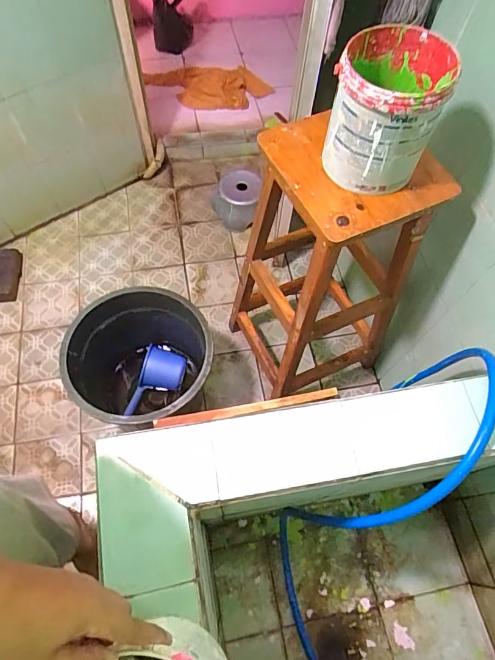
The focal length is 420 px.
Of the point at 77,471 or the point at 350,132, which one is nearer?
the point at 350,132

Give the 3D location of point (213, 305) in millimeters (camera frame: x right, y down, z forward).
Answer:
(-131, -93, 1644)

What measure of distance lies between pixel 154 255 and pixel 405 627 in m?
1.48

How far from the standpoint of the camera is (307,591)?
1.10 metres

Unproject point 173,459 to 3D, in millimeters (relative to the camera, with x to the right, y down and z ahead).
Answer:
(-104, 183, 599)

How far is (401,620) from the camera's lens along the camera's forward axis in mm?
1102

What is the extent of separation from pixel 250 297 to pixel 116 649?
44.56 inches

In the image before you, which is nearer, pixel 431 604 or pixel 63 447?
pixel 431 604

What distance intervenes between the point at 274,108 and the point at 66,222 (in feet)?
4.22

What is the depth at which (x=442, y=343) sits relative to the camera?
1.19 metres

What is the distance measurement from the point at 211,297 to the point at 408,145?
105.2 centimetres

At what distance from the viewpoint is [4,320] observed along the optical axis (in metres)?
1.62

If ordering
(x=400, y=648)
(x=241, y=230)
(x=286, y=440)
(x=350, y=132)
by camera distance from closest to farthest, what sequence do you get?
(x=286, y=440), (x=350, y=132), (x=400, y=648), (x=241, y=230)

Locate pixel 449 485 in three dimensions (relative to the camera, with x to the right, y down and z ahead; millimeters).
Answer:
(305, 234, 640)

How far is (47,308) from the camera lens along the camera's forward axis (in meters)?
1.63

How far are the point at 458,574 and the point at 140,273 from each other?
1471 millimetres

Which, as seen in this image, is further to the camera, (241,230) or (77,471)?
(241,230)

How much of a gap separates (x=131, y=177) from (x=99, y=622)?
1965mm

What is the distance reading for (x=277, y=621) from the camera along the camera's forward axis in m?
1.06

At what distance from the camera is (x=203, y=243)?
5.815 ft

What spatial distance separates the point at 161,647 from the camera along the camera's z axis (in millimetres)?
361

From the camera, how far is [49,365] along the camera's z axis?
60.01 inches

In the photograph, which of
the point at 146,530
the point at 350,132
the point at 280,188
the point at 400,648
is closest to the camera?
the point at 146,530
